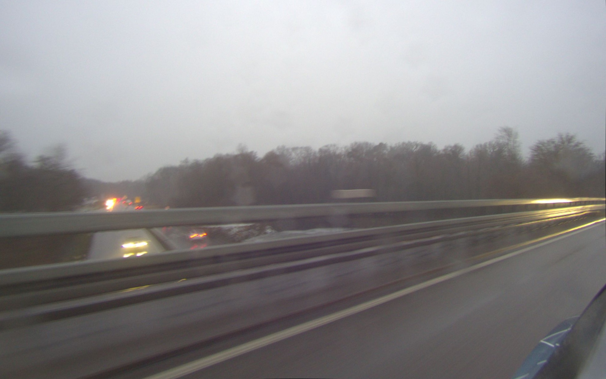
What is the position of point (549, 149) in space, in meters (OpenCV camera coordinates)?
(25.26, -3.48, 31.59)

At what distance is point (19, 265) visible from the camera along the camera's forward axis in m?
23.9

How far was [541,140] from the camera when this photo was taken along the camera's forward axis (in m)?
35.5

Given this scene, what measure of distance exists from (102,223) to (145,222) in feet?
1.29

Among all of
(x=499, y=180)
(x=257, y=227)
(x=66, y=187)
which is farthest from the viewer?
(x=66, y=187)

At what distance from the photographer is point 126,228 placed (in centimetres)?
317

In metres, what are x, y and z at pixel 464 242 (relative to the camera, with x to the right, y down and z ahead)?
(4.40, 1.45, 8.32)

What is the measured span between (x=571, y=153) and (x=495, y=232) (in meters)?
28.8

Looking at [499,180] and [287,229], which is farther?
[499,180]

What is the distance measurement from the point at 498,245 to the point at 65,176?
49.2 m

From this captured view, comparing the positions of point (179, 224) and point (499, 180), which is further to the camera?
point (499, 180)

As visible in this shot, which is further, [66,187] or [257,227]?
[66,187]

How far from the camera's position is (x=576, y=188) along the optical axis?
28.9 meters

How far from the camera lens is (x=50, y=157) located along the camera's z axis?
4057 cm

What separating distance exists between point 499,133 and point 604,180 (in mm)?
33557

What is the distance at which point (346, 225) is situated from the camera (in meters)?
6.16

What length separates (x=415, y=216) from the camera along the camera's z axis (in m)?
8.58

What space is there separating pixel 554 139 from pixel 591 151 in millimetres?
3545

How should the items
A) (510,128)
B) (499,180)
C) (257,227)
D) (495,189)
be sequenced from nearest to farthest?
1. (257,227)
2. (499,180)
3. (495,189)
4. (510,128)

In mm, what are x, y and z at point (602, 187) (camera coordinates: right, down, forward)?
(39674, 143, 40916)

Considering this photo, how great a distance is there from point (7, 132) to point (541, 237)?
2758 inches

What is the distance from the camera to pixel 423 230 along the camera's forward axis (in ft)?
20.9

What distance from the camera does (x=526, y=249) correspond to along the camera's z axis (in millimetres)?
7935
